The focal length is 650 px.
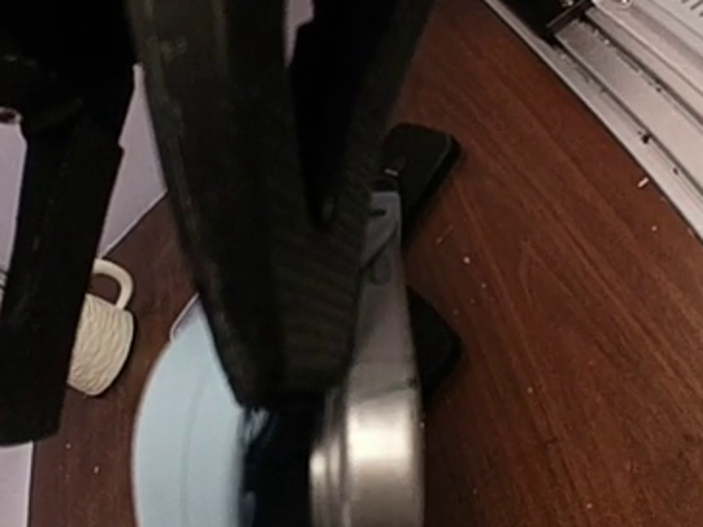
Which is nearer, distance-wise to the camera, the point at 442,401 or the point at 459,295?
the point at 442,401

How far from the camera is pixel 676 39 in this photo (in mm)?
370

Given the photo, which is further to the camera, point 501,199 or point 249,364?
point 501,199

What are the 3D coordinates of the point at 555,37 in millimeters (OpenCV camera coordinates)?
(151, -171, 451)

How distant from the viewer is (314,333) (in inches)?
2.43

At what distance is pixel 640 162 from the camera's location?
1.153 feet

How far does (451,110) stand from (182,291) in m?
0.317

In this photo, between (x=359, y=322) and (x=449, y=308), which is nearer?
(x=359, y=322)

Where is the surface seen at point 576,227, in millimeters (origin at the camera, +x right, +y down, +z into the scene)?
(130, -21, 360)

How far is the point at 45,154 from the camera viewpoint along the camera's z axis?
0.356ft

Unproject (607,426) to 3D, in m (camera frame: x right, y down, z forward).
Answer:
(0.124, 0.078, 0.291)

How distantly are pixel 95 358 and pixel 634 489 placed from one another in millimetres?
522

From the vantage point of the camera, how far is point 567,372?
1.051ft

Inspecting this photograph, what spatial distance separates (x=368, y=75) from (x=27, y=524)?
740mm

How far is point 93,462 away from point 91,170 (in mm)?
572

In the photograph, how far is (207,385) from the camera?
0.200 ft

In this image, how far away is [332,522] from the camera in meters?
0.059

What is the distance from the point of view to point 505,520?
0.301 metres

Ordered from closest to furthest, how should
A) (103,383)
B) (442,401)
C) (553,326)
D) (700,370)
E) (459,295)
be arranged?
(700,370)
(553,326)
(442,401)
(459,295)
(103,383)

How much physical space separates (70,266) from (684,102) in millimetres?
362

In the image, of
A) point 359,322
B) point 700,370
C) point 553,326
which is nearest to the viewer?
point 359,322

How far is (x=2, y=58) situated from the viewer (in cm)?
9.4

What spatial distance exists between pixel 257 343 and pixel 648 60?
405 millimetres
